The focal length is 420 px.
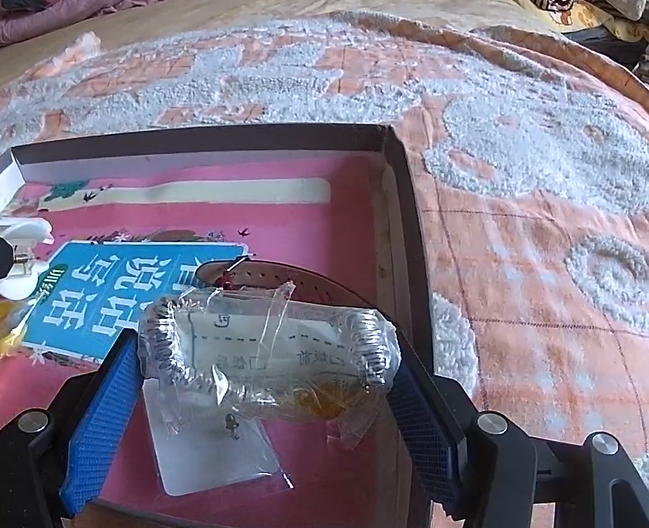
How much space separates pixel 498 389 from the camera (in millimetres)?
157

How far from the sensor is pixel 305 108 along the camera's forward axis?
14.26 inches

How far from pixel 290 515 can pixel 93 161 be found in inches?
10.81

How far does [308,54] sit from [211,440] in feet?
1.58

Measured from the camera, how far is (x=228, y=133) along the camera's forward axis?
261 mm

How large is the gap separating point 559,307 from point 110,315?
0.718 feet

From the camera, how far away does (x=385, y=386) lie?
4.12 inches

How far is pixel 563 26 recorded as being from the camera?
1.10m

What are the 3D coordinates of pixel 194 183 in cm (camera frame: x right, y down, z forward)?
(-8.6, -5.3, 26.8)

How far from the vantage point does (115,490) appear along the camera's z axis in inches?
5.05

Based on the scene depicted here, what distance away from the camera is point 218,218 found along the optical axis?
246 millimetres

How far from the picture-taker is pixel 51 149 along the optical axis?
0.27m

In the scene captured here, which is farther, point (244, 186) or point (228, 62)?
point (228, 62)

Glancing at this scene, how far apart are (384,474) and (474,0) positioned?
1048mm

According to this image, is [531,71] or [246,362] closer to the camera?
[246,362]

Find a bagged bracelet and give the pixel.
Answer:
(266,351)

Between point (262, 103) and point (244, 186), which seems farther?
point (262, 103)

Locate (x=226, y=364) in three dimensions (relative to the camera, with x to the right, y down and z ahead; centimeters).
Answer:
(-2.4, 2.6, 10.3)
